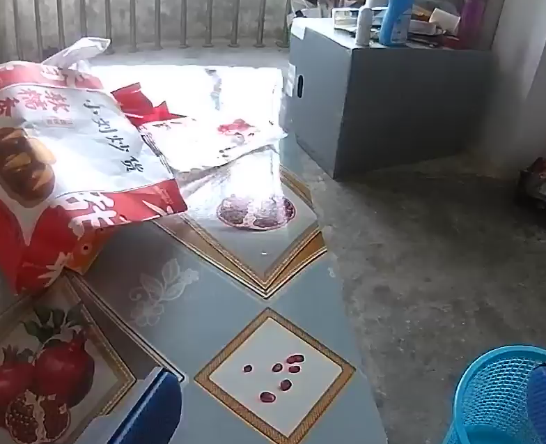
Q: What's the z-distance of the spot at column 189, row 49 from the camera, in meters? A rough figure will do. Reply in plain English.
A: Along the camera's viewing axis, the spot at column 189, row 49 is 2.31 m out.
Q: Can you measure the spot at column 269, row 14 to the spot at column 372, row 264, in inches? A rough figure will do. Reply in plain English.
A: The vector from the spot at column 269, row 14 to the spot at column 372, row 264 has a length of 73 in.
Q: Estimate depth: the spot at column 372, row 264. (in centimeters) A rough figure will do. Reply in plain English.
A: The spot at column 372, row 264 has a depth from the camera of 99 cm.
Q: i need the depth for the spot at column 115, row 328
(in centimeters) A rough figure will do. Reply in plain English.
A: The camera sees the spot at column 115, row 328 at a depth of 25 cm.
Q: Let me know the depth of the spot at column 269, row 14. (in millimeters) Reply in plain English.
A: Seen from the camera, the spot at column 269, row 14 lies at a depth of 2286 mm.
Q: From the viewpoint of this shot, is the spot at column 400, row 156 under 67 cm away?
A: No
